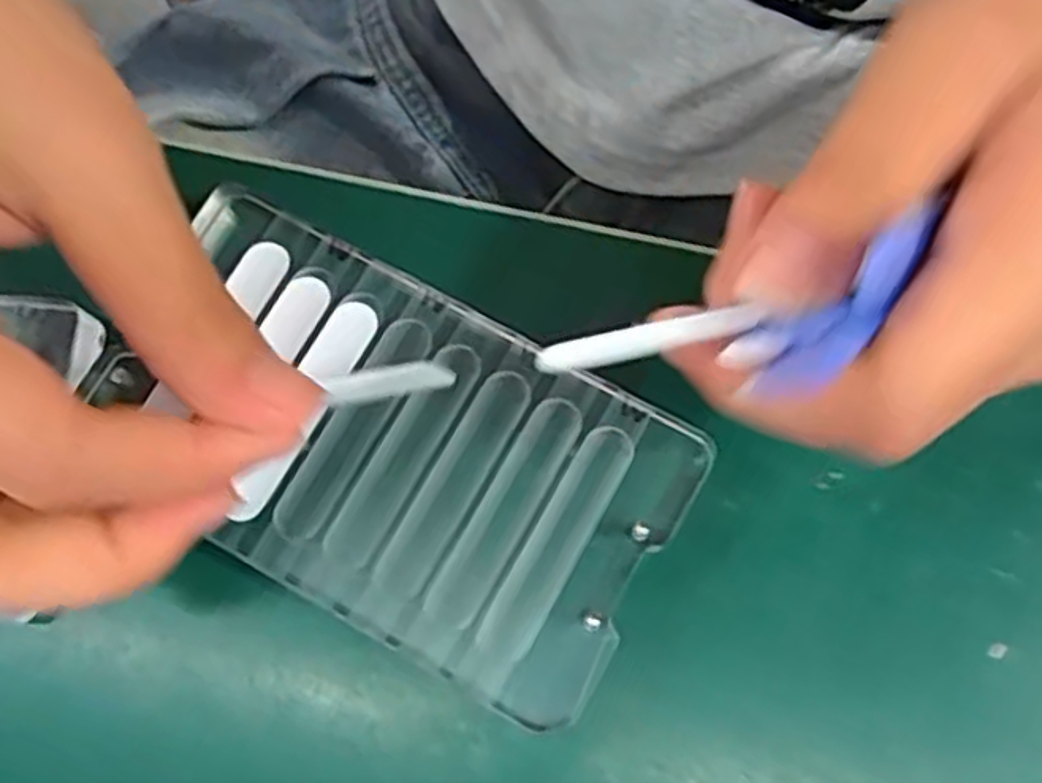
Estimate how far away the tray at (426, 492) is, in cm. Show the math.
Endpoints: (196, 218), (701, 489)
Real span ≈ 12.0 cm
Span in pixels = √((701 − 196)² + (489 − 218)²) = 573 px
Focal length ≈ 940 px
Depth = focal length × real span ÷ span in pixels = 940 × 12.0 ÷ 573 = 19.7 cm
